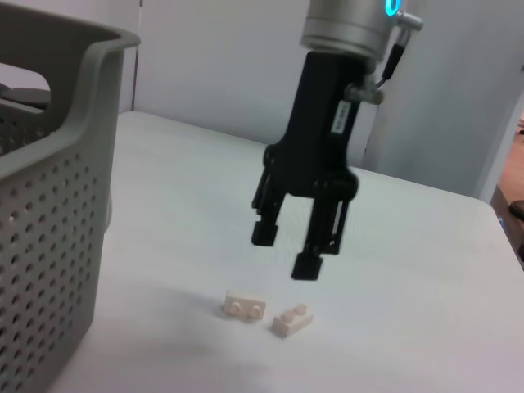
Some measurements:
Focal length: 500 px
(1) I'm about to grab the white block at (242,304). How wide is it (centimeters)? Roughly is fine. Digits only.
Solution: 2
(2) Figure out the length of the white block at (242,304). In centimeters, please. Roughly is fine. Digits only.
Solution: 3
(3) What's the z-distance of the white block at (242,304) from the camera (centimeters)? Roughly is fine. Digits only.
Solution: 38
